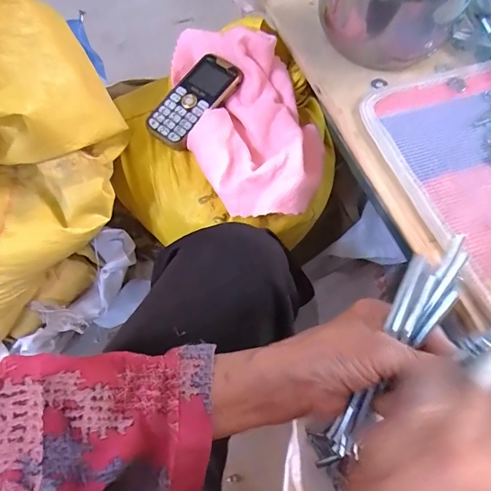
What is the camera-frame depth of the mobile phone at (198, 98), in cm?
47.1
